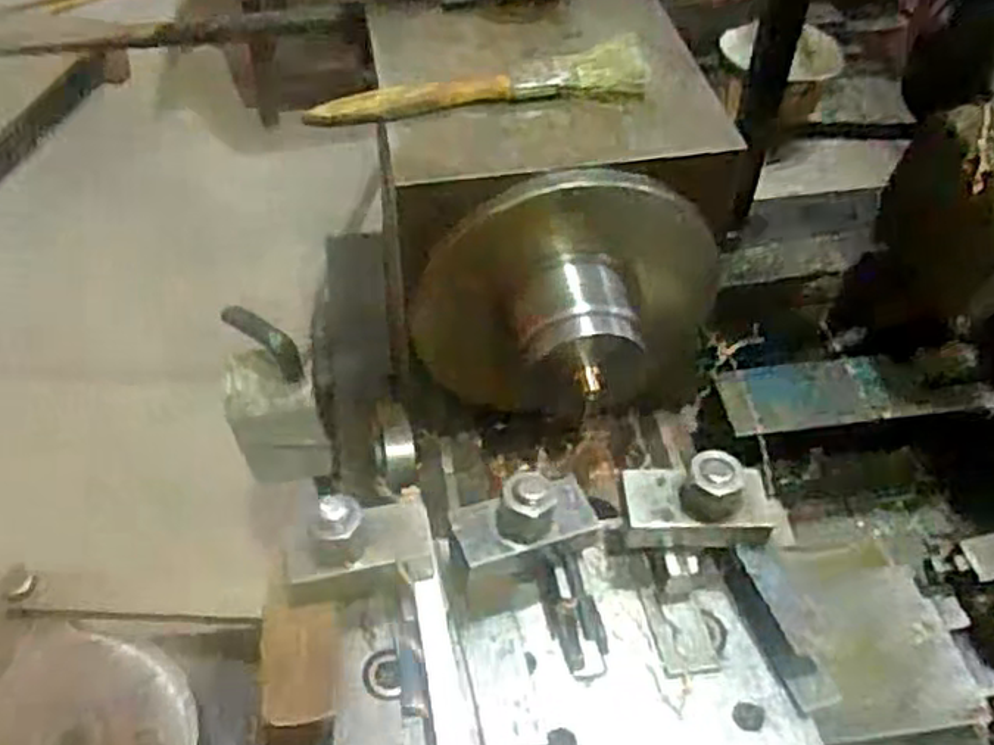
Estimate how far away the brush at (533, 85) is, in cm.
42.7
